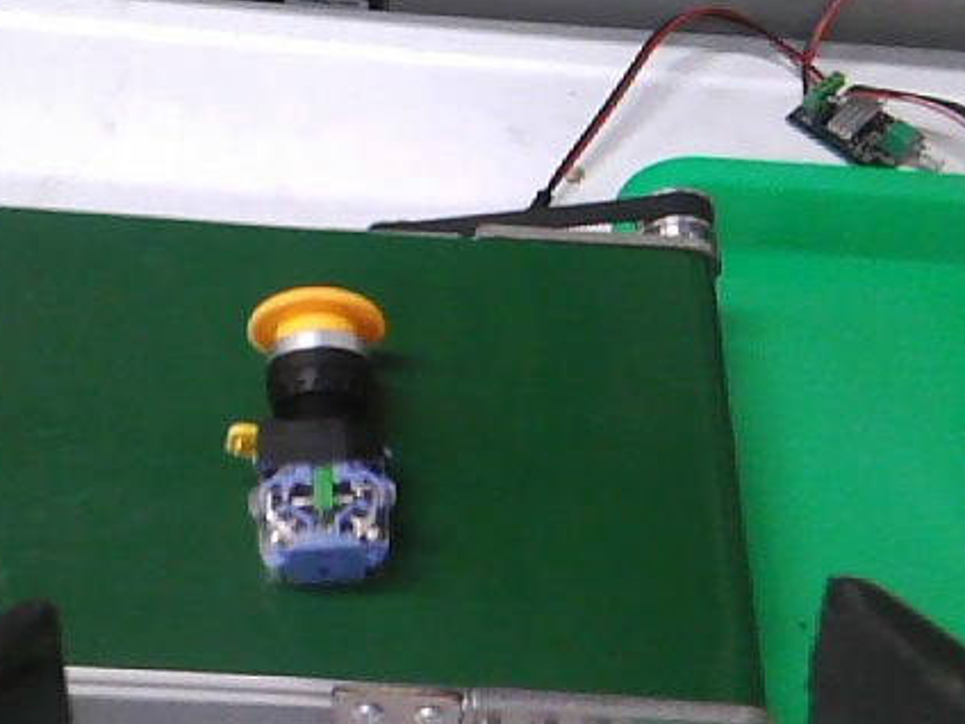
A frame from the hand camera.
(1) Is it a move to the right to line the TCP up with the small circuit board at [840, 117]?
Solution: yes
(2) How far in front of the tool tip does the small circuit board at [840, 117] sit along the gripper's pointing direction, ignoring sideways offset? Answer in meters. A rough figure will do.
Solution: around 0.39 meters
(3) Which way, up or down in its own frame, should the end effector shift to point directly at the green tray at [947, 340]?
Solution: down
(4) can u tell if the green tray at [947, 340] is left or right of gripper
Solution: right
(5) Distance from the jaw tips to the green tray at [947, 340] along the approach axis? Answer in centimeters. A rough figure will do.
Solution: around 31 centimeters
